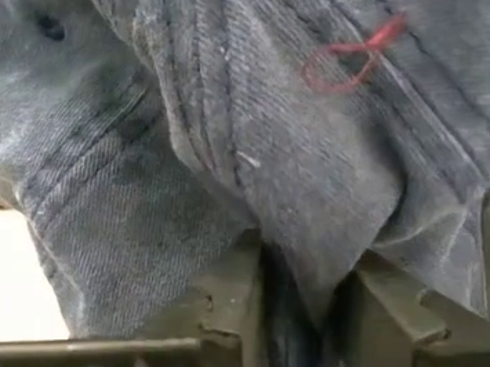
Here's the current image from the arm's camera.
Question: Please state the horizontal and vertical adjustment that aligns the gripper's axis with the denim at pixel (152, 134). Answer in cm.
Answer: Move the gripper 3.5cm left and 2.8cm up.

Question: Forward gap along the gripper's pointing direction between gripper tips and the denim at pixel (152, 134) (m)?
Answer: About 0.006m, forward only.

